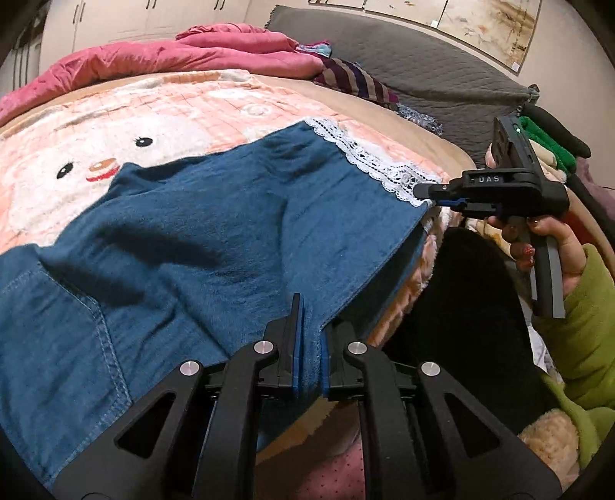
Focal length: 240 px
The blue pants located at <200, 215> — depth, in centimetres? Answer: 13.0
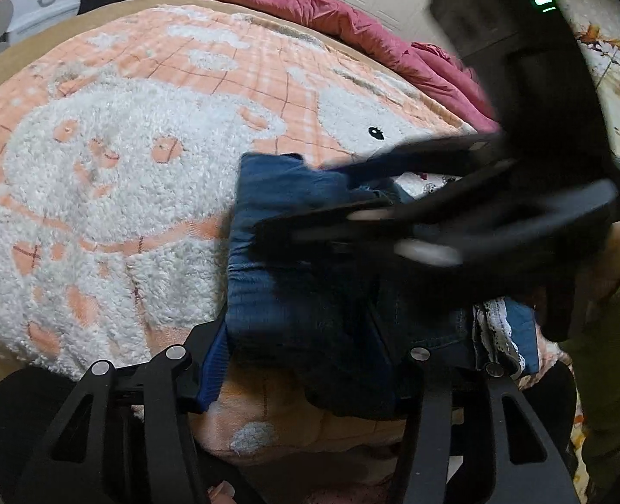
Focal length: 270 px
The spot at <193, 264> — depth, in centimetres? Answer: 12.0
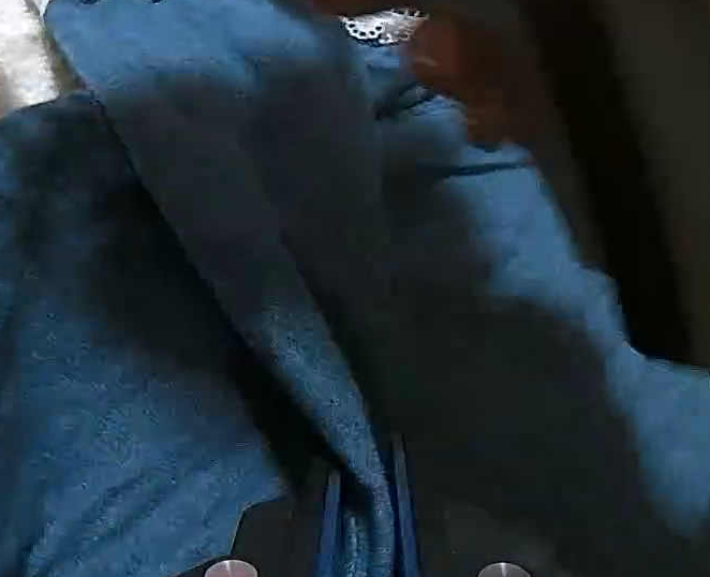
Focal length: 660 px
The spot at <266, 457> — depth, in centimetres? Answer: 12.0
